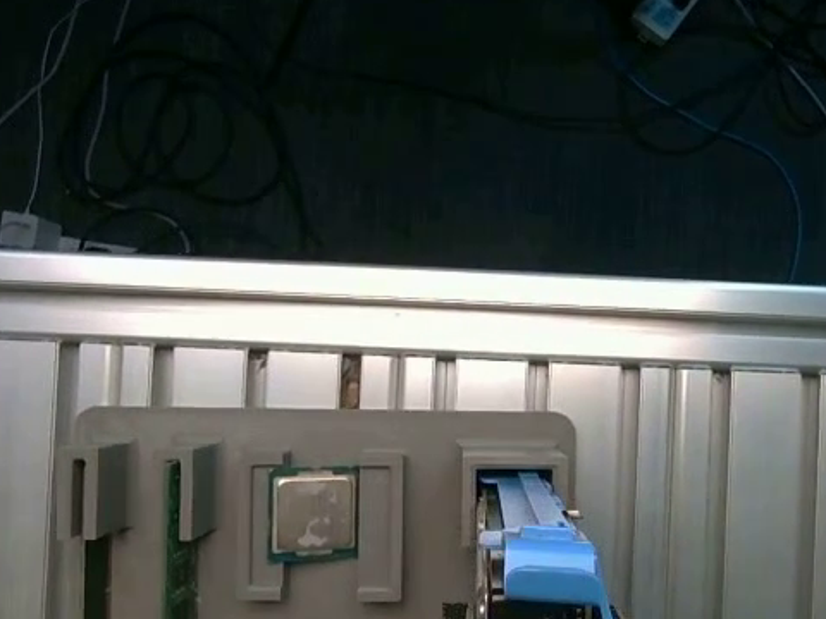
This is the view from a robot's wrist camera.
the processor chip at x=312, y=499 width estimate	3.2 cm
